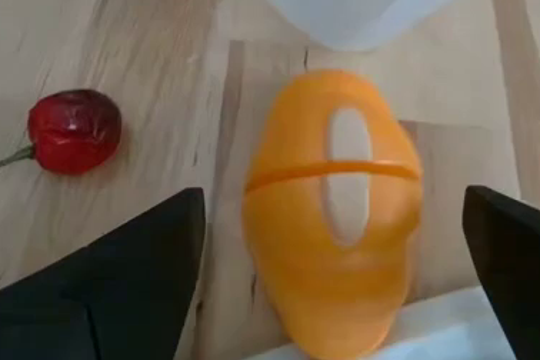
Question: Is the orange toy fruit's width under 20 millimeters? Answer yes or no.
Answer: no

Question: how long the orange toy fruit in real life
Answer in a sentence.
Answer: Lengthwise, the orange toy fruit comes in at around 65 millimeters.

